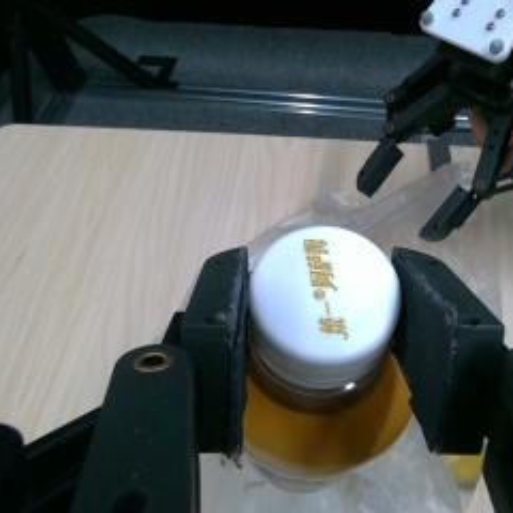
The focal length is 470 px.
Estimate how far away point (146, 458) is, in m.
0.05
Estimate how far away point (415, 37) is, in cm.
153.9
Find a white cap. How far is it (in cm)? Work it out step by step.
Position in the image: (321, 283)
Edges: (324, 227), (324, 387)
Apparent span = 387 − 227 = 160 px
Actual span ≈ 3.5 cm
Depth = focal length × actual span ÷ apparent span = 470 × 3.5 ÷ 160 = 10.3 cm
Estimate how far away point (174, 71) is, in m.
1.56
